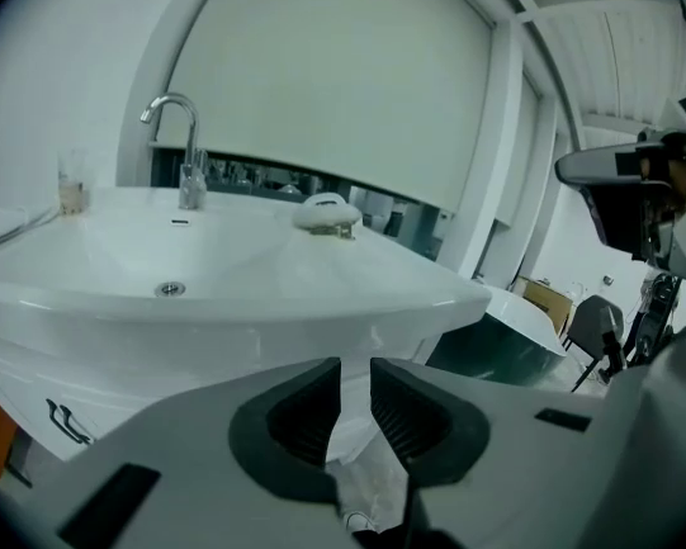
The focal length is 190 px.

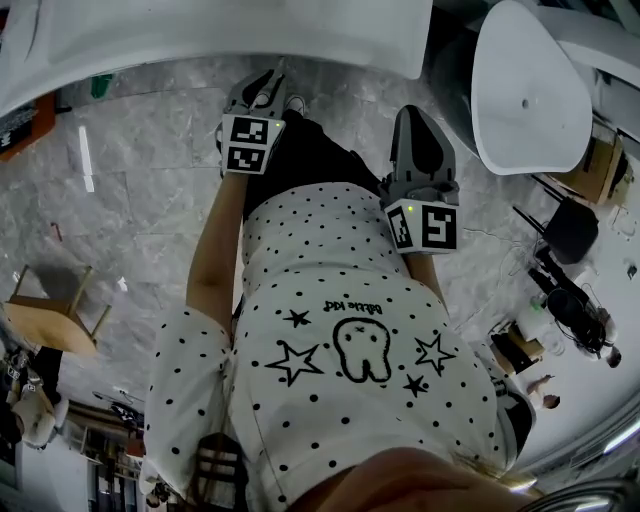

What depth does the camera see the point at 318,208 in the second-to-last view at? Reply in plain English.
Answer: Approximately 46.4 centimeters.
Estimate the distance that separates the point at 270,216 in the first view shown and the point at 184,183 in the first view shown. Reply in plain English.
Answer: Looks like 23.0 centimeters.
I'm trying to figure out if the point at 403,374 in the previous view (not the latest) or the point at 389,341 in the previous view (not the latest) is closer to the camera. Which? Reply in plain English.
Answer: The point at 403,374 in the previous view (not the latest), it seems.
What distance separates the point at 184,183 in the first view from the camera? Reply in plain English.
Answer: It's roughly 34.5 centimeters from the lens.
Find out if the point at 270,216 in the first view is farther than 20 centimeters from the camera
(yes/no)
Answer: yes
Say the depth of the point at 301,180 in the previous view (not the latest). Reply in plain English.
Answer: 125.6 centimeters.
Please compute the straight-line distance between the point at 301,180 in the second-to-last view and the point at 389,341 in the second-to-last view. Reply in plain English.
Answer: I get 134.4 centimeters.
